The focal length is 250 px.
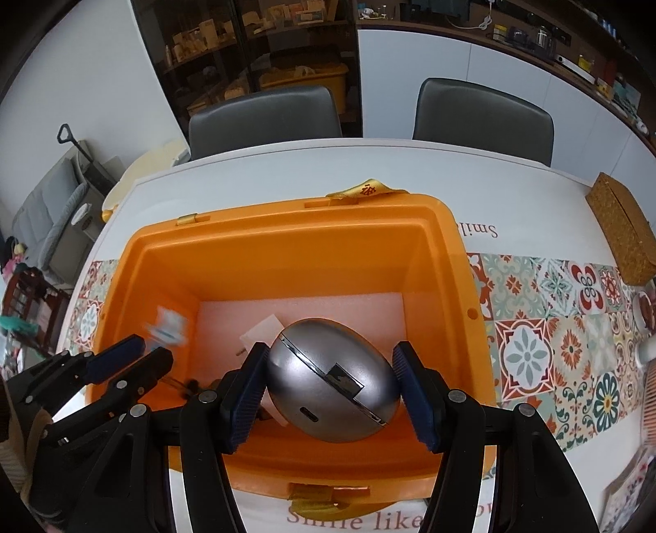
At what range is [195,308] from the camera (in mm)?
291

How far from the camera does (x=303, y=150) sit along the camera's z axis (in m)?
0.47

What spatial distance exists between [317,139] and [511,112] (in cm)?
46.6

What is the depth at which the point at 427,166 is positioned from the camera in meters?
0.41

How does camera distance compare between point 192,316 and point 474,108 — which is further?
point 474,108

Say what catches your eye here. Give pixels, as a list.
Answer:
- wicker box (623, 229)

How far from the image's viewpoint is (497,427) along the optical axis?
2.37 inches

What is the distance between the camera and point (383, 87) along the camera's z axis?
68.5 centimetres

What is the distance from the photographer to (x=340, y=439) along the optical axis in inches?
3.63

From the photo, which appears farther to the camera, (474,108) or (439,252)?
(474,108)

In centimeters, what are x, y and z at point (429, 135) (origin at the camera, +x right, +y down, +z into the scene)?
(21.5, -32.5, 46.4)

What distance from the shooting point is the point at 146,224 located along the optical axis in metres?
0.43

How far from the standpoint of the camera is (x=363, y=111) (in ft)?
2.55

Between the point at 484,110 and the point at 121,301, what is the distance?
27.73 inches

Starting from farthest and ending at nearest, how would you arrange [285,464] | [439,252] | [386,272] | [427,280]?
[386,272], [427,280], [439,252], [285,464]

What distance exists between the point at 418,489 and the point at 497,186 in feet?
1.60

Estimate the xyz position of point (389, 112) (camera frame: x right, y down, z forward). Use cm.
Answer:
(21.5, -63.2, 77.3)

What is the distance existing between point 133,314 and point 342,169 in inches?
15.56
